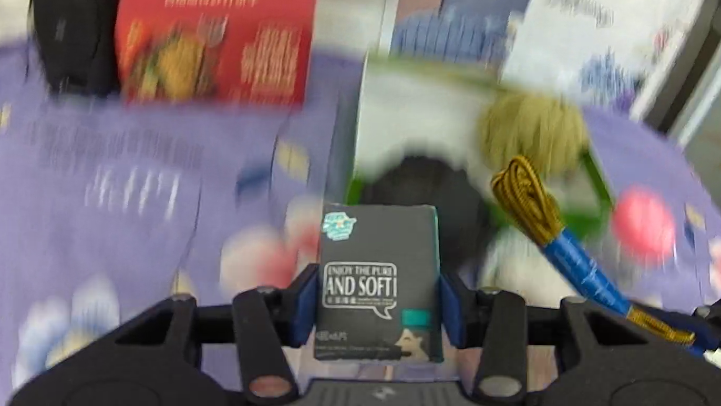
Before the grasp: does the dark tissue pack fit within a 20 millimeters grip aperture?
No.
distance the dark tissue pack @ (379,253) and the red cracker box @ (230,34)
About 343 millimeters.
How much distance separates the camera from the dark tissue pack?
Estimated at 138 millimeters.
